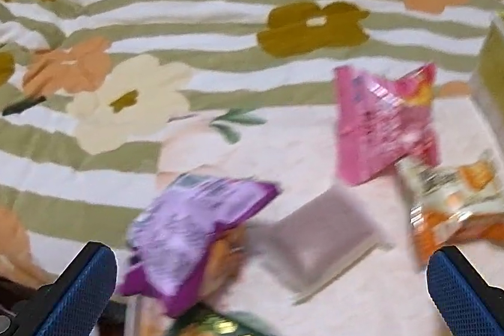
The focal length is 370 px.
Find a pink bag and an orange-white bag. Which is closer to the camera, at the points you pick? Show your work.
Pink bag: pixel (385, 129), depth ~ 36.3 cm
Orange-white bag: pixel (461, 204), depth ~ 31.0 cm
Comparison: 31.0 < 36.3
Answer: orange-white bag
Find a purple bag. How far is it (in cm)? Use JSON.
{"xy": [193, 234], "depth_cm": 26.6}
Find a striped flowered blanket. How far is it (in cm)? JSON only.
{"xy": [166, 27], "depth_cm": 91.1}
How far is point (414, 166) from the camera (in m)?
0.36
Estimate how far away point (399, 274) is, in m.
0.33
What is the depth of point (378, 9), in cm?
93.0
